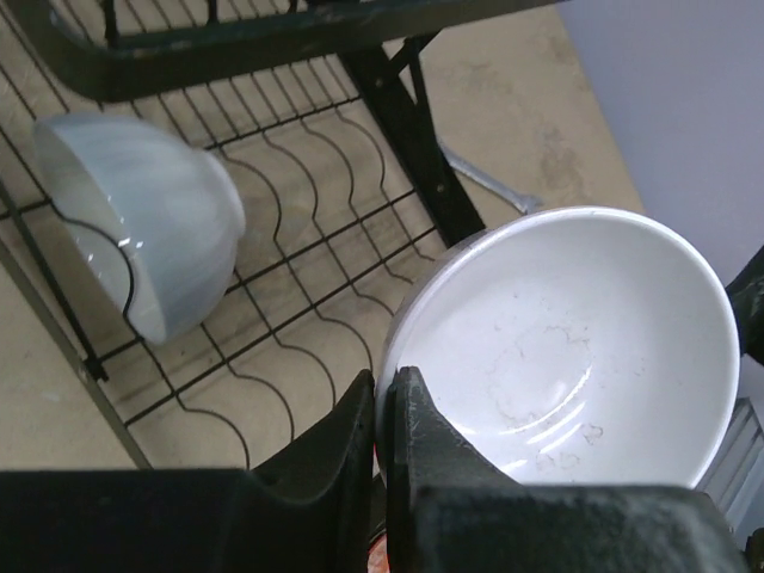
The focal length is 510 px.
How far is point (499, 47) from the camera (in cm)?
59.7
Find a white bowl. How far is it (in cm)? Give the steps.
Location: (142, 190)
Endpoints: (98, 113), (209, 312)
Apparent span = √((209 - 98)² + (312 - 113)²) = 228 px
Real span ≈ 10.2 cm
Distance = focal length × real span / apparent span = 510 × 10.2 / 228 = 22.8 cm
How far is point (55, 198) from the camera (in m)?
0.290
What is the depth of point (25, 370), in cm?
27.4
